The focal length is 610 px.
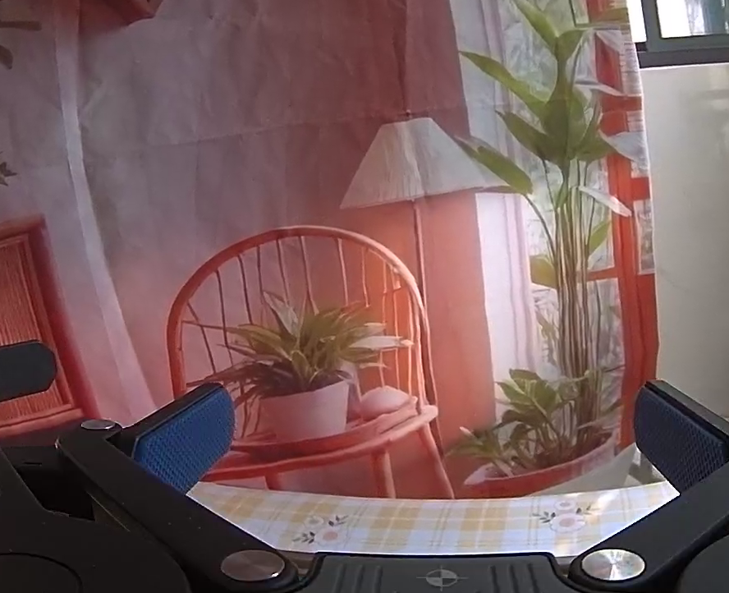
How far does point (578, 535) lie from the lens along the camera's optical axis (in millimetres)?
586

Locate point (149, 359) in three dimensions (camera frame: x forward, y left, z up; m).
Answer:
(0.856, 0.314, -0.095)

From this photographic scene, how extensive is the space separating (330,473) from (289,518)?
9.96 inches

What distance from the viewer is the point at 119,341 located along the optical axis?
83.4cm

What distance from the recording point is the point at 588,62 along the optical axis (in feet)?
3.144

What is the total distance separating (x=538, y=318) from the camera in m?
1.040

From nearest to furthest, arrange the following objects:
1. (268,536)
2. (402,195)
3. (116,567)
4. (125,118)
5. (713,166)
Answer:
(116,567), (268,536), (125,118), (402,195), (713,166)

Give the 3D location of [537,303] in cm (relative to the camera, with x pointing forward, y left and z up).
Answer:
(103.3, -29.8, -1.4)

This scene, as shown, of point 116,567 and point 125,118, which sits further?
point 125,118

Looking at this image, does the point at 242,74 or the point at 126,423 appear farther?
the point at 126,423

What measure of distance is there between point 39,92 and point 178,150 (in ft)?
0.721

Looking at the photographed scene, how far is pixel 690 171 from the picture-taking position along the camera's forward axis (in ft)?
4.331

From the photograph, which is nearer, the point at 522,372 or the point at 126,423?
the point at 126,423

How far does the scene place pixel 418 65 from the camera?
0.867 metres

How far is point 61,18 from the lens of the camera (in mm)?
706

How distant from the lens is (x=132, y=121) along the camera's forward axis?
0.771 metres

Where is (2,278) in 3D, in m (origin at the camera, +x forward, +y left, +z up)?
(0.754, 0.512, 0.015)

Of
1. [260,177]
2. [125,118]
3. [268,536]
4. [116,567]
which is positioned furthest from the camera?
[260,177]

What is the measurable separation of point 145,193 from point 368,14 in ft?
1.340

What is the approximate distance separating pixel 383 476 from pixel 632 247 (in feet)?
2.020

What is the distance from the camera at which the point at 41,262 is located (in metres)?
0.769

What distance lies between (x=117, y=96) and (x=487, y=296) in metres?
0.652

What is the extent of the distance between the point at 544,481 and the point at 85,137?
3.244 feet
